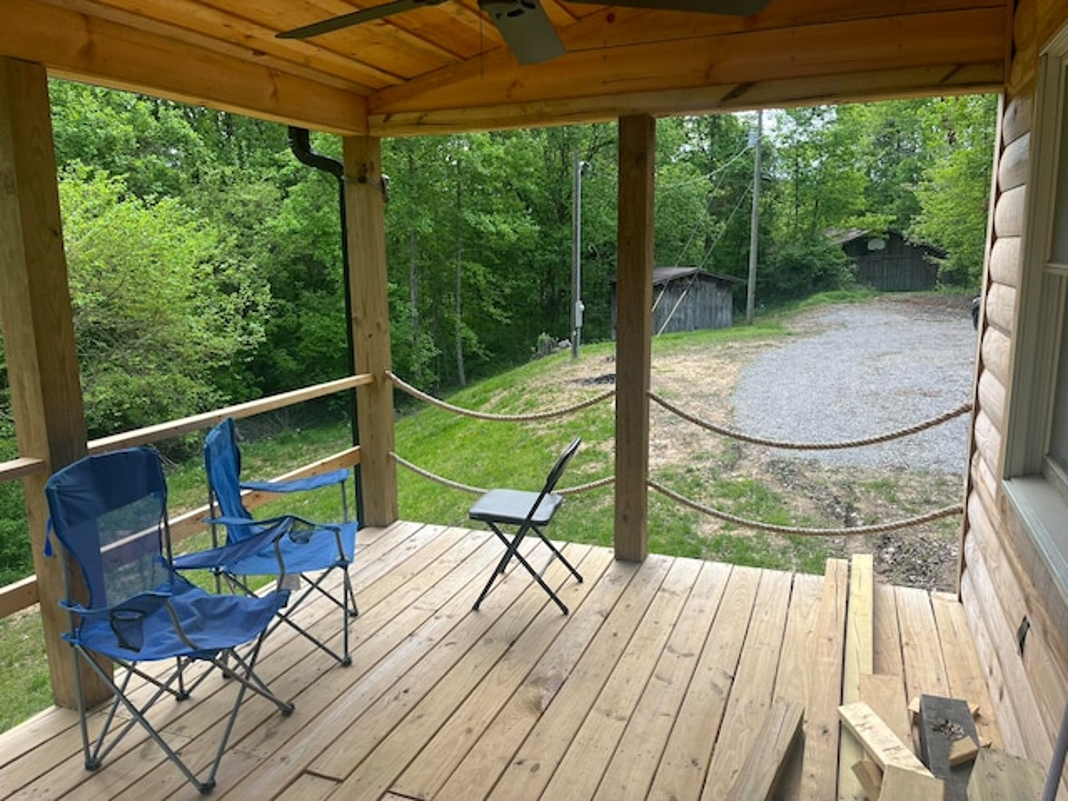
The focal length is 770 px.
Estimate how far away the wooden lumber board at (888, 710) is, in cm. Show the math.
Opposite edges: (900, 676), (911, 749)
Actual span: about 23.4 cm
Span in the image = sqrt((911 - 900)^2 + (749 - 676)^2) = 74 px
Depth = focal length * actual span / span in the image = 770 * 23.4 / 74 = 243.5 cm
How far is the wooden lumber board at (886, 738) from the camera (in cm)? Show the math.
Opposite edges: (857, 701), (928, 775)
Actual span: about 29.0 cm
Span in the image = sqrt((928 - 857)^2 + (775 - 701)^2) = 103 px
Depth = focal length * actual span / span in the image = 770 * 29.0 / 103 = 216.8 cm
